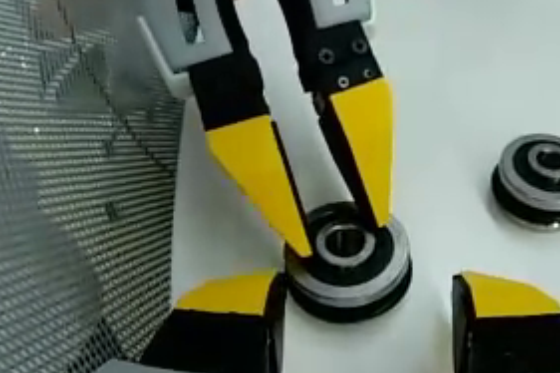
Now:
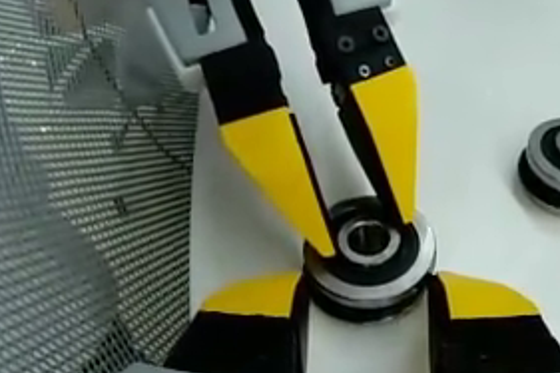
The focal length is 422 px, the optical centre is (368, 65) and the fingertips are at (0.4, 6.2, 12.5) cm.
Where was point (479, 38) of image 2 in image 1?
[458, 51]
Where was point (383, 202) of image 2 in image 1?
[360, 207]
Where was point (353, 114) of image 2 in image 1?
[332, 123]
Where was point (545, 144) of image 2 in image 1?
[517, 160]
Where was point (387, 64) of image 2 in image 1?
[365, 76]
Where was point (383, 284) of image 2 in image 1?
[358, 284]
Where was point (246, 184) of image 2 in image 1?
[229, 188]
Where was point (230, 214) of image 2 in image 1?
[213, 217]
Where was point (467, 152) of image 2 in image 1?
[442, 164]
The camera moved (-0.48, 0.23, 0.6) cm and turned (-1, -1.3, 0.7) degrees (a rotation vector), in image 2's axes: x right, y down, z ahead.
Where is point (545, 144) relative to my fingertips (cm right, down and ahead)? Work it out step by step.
Same point in image 1: (517, 160)
Lens distortion: too large to triangulate
Depth ≈ 15.4 cm
Right of the camera ≈ 7.0 cm
Down from the camera ≈ 3.1 cm
Offset = (right, down, depth) − fingertips = (7.0, 3.1, 15.4) − (0.4, 6.2, 12.5) = (6.6, -3.1, 2.9) cm
Between the fingers? no
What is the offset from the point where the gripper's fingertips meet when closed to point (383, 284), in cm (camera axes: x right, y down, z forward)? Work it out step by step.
Same point in image 1: (358, 284)
Lens distortion: too large to triangulate
Depth ≈ 11.3 cm
Right of the camera ≈ 0.5 cm
Down from the camera ≈ 6.5 cm
Offset = (right, down, depth) − fingertips = (0.5, 6.5, 11.3) − (0.4, 6.2, 12.5) = (0.1, 0.3, -1.2) cm
Between the fingers? yes
